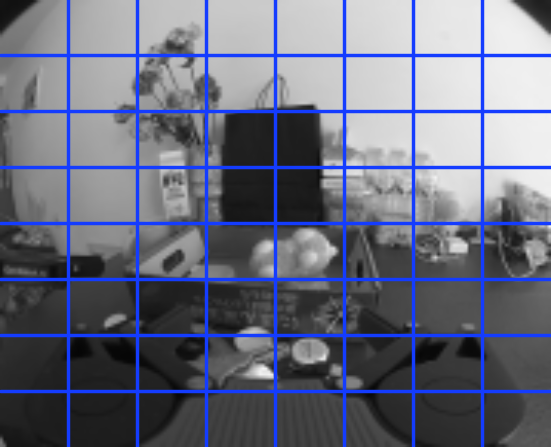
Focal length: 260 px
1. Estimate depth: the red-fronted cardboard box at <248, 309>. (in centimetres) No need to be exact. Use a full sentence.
Measured from the camera, the red-fronted cardboard box at <248, 309> is 28 cm away.
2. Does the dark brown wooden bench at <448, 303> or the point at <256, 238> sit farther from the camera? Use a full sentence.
When the dark brown wooden bench at <448, 303> and the point at <256, 238> are compared by camera distance, the farther is the point at <256, 238>.
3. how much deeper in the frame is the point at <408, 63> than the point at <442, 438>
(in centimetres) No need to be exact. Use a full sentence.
The difference in camera distance, the point at <408, 63> minus the point at <442, 438>, is 47 cm.
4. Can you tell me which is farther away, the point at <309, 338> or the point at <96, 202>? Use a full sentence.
Between the point at <309, 338> and the point at <96, 202>, the more distant from the lens is the point at <96, 202>.
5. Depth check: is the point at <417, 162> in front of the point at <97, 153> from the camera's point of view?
Yes.
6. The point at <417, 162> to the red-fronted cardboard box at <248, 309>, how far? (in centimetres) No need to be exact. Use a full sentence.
The distance from the point at <417, 162> to the red-fronted cardboard box at <248, 309> is 59 cm.
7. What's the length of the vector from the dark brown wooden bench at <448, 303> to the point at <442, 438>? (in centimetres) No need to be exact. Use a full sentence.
As the crow flies, the dark brown wooden bench at <448, 303> to the point at <442, 438> is 39 cm.
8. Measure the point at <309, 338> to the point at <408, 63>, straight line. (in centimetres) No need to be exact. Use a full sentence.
Measured in 3D, the distance from the point at <309, 338> to the point at <408, 63> is 73 cm.
